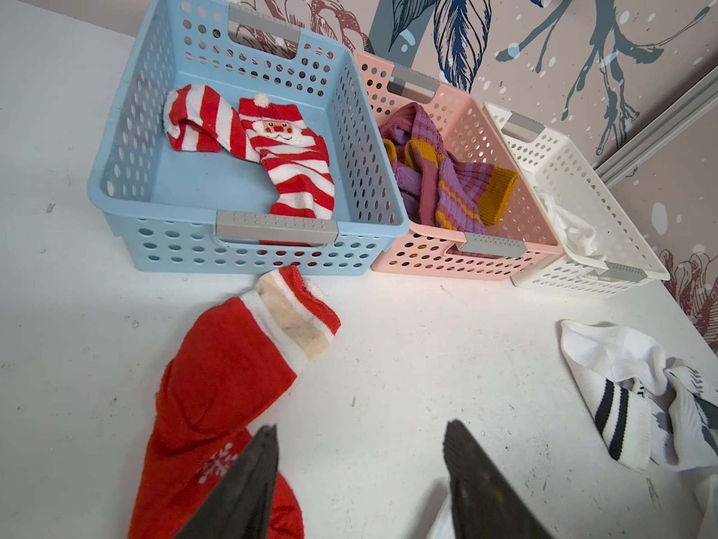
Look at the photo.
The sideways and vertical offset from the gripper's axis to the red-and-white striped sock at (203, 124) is 5.9 inches to the left and 2.7 inches up.
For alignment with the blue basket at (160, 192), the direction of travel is left.
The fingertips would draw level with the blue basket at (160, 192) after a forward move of 8.2 inches.
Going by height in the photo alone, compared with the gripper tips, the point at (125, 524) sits lower.
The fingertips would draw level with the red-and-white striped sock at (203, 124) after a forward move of 10.1 inches.
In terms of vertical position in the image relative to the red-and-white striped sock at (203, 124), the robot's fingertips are further down.
